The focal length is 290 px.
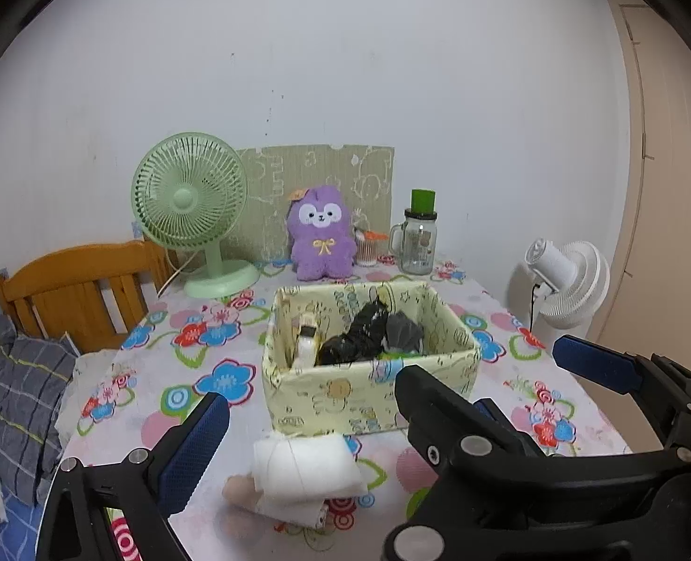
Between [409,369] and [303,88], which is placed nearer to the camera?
[409,369]

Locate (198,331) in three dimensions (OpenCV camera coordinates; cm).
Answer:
(-24.2, 7.9, 42.8)

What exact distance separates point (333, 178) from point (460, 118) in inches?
14.71

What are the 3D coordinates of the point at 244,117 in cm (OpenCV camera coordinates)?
(-22.9, -38.5, 56.6)

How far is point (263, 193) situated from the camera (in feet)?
2.131

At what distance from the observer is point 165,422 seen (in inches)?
10.08

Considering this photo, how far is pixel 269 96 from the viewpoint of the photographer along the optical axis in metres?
0.554

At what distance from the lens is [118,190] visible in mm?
554

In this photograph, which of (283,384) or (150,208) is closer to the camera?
(283,384)

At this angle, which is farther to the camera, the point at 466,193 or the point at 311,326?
the point at 466,193

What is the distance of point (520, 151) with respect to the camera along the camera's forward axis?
0.681 meters

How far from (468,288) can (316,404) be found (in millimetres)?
463

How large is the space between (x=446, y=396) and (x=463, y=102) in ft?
2.594

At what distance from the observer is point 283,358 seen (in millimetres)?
277

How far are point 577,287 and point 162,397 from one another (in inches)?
37.40

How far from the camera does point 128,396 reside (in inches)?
11.05

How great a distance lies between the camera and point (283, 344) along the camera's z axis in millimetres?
298

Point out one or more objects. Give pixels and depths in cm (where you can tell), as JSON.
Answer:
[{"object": "green desk fan", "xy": [190, 205], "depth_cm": 41.4}, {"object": "purple plush toy", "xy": [320, 240], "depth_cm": 58.7}, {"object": "flower-print tabletop", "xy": [156, 359], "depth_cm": 35.5}, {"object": "glass jar", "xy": [418, 245]}]
